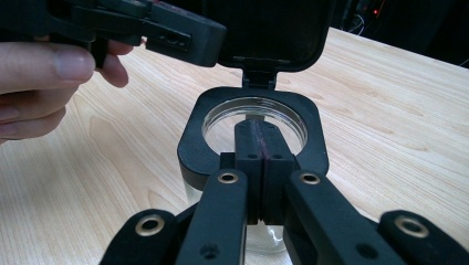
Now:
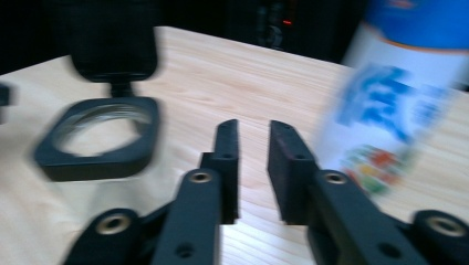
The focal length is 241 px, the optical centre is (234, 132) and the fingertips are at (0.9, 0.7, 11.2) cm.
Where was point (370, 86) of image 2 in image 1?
out of view
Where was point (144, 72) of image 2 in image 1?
[295, 62]
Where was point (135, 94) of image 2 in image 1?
[275, 87]
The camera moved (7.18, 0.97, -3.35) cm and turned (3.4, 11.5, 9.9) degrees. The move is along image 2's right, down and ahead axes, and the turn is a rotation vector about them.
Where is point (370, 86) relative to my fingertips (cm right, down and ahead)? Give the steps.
Match in image 1: out of view, so can't triangulate
Estimated depth ≈ 14.1 cm
Right of the camera = (x − centre x) × depth ÷ focal length = (370 − 234) × 14.1 ÷ 241 = 8.0 cm
Down from the camera = (y − centre y) × depth ÷ focal length = (86 − 132) × 14.1 ÷ 241 = -2.7 cm
Offset = (right, down, depth) − fingertips = (8.0, -2.7, 14.1) − (0.9, 0.7, 11.2) = (7.1, -3.4, 2.9) cm
If I closed now, would that point be between the fingertips? no
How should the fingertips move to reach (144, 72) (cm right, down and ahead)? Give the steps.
Match in image 1: (295, 62)
Lens distortion: small
With the camera's turn undone = (295, 62) rotated by (-3.4, -11.5, -9.9) degrees = (234, 74)
Parallax in x = 234 − 144 = 90 px
Pixels from centre = 234 − 234 = 0 px
Depth = (focal length × move right − pixels from centre × move ahead) ÷ parallax = (241 × 7.18 − 0 × (-3.35)) ÷ 90 = (1730.38 − 0) ÷ 90 = 1730.38 ÷ 90 = 19.2 cm
Right of the camera = (x − centre x) × depth ÷ focal length = (144 − 234) × 19.2 ÷ 241 = -7.2 cm
Down from the camera = (y − centre y) × depth ÷ focal length = (72 − 132) × 19.2 ÷ 241 = -4.8 cm
Offset = (right, down, depth) − fingertips = (-7.2, -4.8, 19.2) − (0.9, 0.7, 11.2) = (-8.1, -5.5, 8.0) cm
If I closed now, would that point be between the fingertips? no
